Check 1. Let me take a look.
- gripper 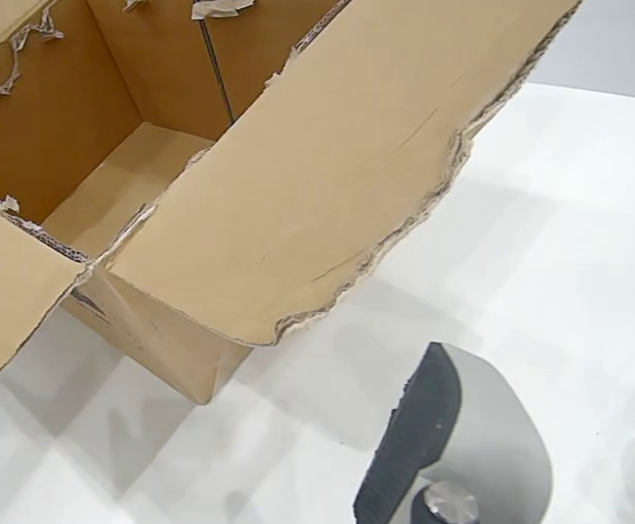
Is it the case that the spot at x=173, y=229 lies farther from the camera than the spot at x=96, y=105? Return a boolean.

False

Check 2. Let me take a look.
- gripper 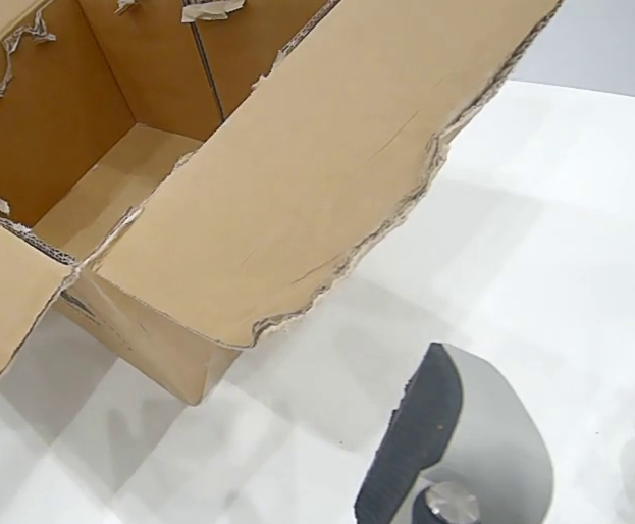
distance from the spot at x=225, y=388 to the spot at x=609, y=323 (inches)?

9.5

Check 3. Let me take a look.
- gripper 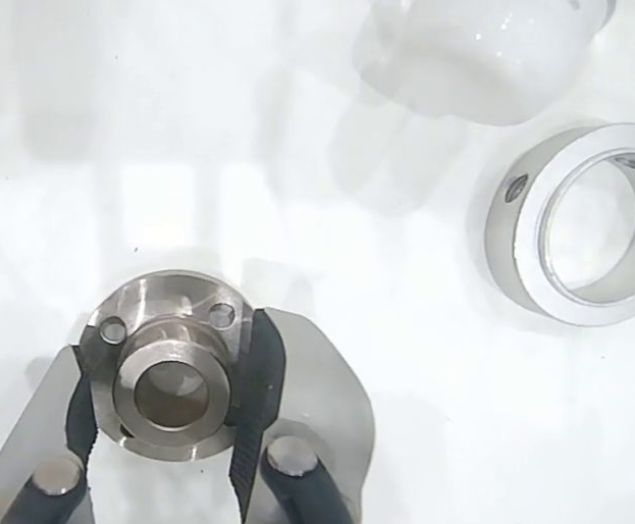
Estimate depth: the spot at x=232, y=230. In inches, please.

5.3

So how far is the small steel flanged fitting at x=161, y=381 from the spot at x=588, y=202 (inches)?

4.9

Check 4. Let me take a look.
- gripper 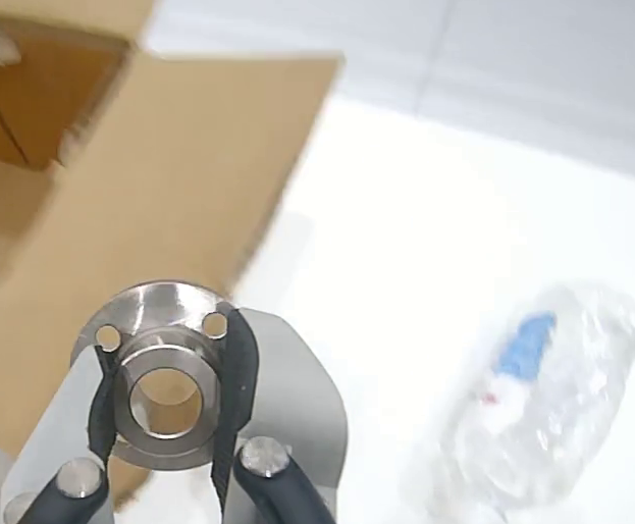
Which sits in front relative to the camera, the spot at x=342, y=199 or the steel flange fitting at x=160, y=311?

steel flange fitting at x=160, y=311

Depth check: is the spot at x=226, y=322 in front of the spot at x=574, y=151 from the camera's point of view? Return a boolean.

True

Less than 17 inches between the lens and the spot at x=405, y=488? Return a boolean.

True

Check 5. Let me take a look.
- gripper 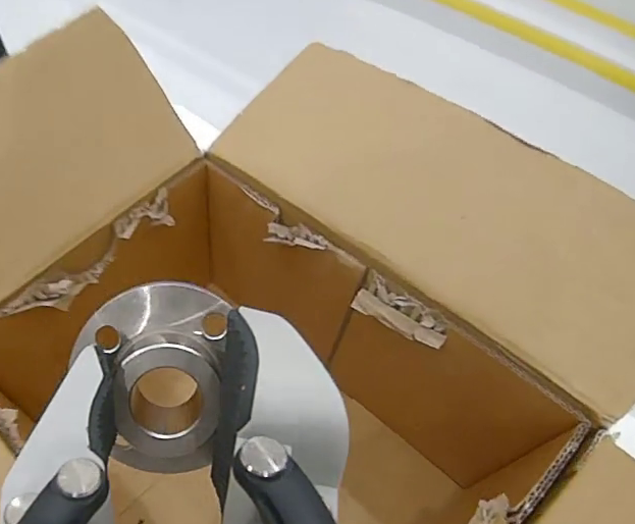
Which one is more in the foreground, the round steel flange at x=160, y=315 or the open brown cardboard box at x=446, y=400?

round steel flange

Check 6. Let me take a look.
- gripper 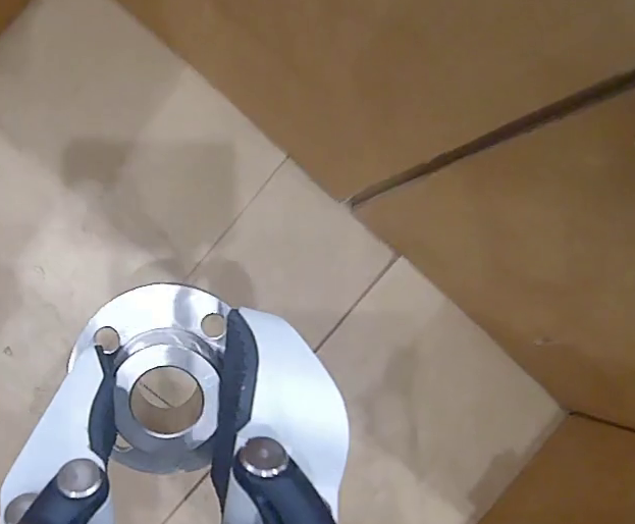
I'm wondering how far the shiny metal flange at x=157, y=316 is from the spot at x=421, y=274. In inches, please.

5.7

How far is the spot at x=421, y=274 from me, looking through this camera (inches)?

9.4

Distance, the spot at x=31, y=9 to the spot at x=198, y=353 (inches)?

6.6

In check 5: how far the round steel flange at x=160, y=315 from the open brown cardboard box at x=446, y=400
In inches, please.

11.0

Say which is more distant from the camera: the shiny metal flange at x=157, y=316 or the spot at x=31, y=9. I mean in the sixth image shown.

spot at x=31, y=9

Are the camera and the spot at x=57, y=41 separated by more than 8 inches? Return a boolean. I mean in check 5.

True

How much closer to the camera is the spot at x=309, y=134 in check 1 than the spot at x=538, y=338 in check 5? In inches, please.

3.3

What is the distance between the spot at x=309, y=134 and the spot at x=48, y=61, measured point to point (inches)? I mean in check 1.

13.9

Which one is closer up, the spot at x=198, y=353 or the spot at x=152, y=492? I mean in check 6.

spot at x=198, y=353

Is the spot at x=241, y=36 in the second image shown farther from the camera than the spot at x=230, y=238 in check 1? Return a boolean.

True

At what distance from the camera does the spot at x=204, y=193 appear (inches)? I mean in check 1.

8.8

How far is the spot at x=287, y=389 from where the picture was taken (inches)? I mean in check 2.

13.1

